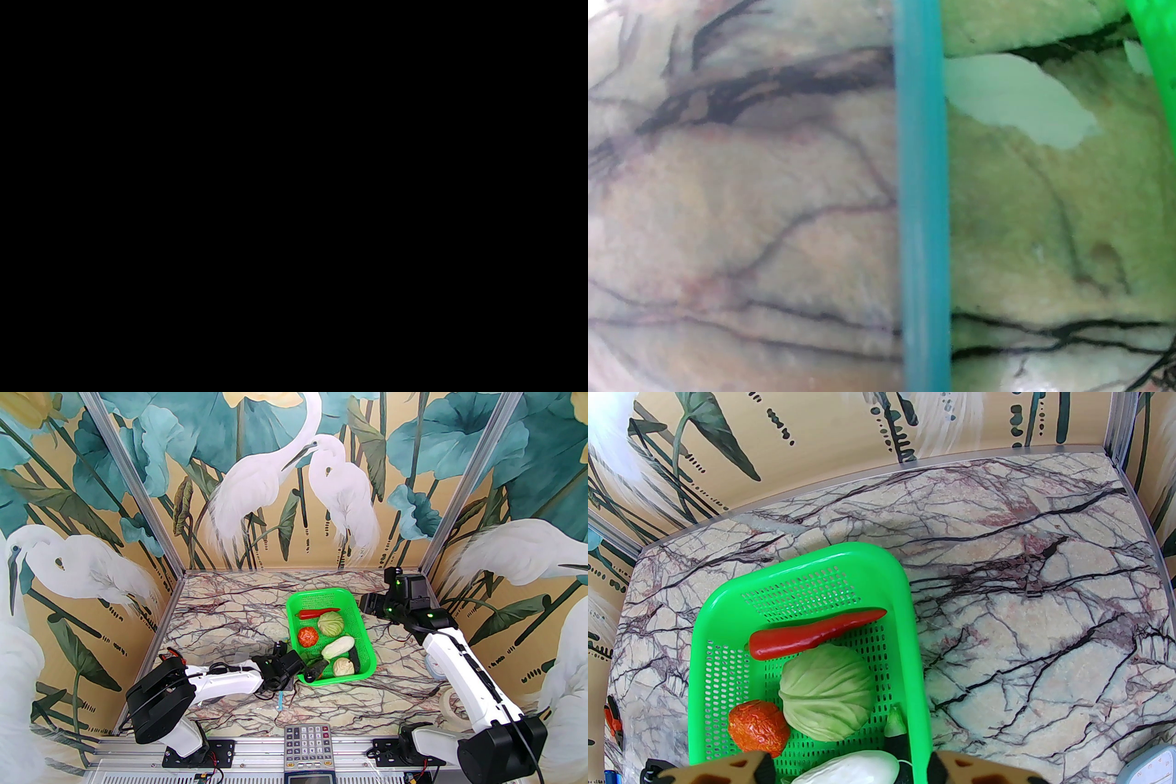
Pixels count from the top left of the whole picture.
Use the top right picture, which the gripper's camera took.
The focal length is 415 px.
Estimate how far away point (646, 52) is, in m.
0.095
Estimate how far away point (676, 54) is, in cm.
9.6
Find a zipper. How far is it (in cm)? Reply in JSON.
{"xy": [924, 185], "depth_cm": 9.7}
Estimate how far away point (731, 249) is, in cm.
9.8
